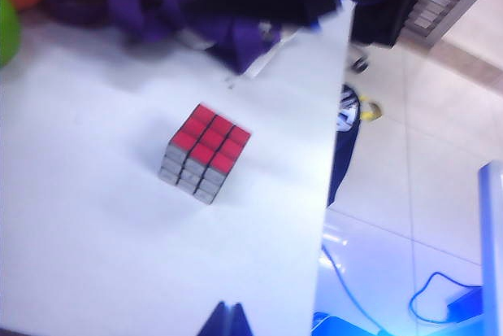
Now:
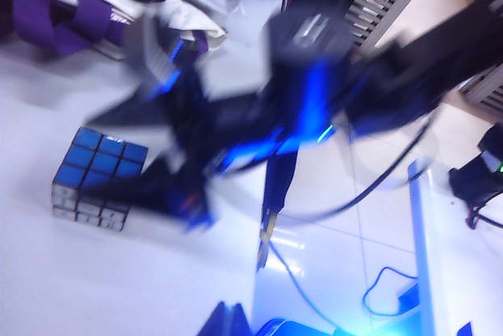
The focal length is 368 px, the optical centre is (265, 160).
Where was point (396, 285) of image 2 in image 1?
[446, 292]
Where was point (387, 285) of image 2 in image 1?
[436, 291]
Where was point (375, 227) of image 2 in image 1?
[428, 230]
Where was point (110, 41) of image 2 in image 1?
[190, 31]
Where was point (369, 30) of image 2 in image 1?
[436, 21]
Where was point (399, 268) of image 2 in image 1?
[450, 274]
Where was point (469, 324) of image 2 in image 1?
out of view
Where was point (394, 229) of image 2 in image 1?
[448, 234]
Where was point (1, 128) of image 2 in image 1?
[92, 109]
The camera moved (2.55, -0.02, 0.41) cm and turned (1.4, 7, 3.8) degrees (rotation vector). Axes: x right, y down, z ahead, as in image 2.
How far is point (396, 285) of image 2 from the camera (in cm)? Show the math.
Same point in image 1: (446, 292)
Lens distortion: small
Corrected for the turn = (446, 292) rotated by (-1.4, -7, -3.8) degrees = (402, 285)
Shift in x = 402 - 396 = 6 px, too small to triangulate
Depth by eye ≈ 139.7 cm
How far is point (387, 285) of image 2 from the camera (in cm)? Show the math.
Same point in image 1: (436, 291)
Lens distortion: small
Corrected for the turn = (436, 291) rotated by (-1.4, -7, -3.8) degrees = (393, 285)
Shift in x = 393 - 387 = 6 px, too small to triangulate
Depth by eye ≈ 137.9 cm
